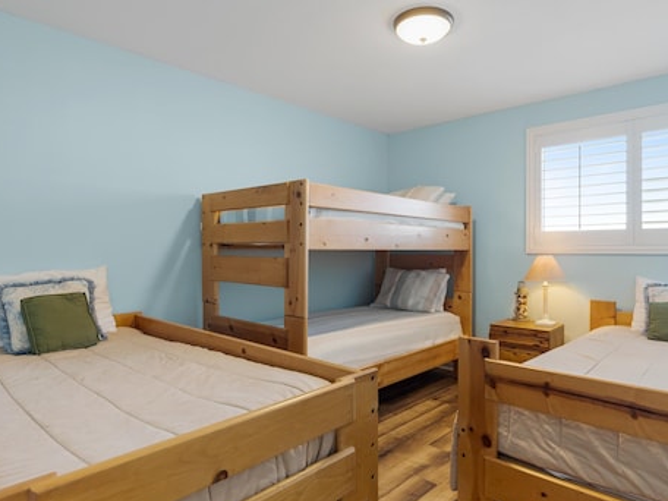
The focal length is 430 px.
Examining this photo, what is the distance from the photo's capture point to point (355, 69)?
2.89 meters

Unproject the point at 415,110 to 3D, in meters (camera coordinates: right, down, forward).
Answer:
(0.70, -1.19, 3.71)

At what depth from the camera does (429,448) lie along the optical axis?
7.71 ft

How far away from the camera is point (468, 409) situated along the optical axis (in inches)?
68.2

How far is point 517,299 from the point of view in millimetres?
3365

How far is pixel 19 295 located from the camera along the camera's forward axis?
2.12 metres

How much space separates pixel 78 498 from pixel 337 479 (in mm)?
711

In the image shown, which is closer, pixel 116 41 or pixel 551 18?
pixel 551 18

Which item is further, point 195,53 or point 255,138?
point 255,138

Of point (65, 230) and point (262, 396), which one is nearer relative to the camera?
point (262, 396)

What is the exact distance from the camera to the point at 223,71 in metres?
2.96

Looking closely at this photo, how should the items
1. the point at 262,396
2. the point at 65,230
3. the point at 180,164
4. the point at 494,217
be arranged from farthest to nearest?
the point at 494,217, the point at 180,164, the point at 65,230, the point at 262,396

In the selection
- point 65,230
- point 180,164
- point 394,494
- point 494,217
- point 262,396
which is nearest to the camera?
point 262,396

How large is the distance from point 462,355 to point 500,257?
2.10m

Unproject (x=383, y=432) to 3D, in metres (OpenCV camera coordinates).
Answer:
(0.30, 1.11, 2.58)

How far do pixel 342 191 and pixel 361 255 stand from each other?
1700mm

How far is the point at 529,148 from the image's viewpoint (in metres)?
3.47

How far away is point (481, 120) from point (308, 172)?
1.57 meters

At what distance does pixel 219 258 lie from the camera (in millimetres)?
2831

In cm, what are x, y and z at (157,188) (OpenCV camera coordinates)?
(-111, -39, 281)

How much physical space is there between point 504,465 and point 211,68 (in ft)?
9.22

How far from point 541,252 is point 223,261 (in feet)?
7.99

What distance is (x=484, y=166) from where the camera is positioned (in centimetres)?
375
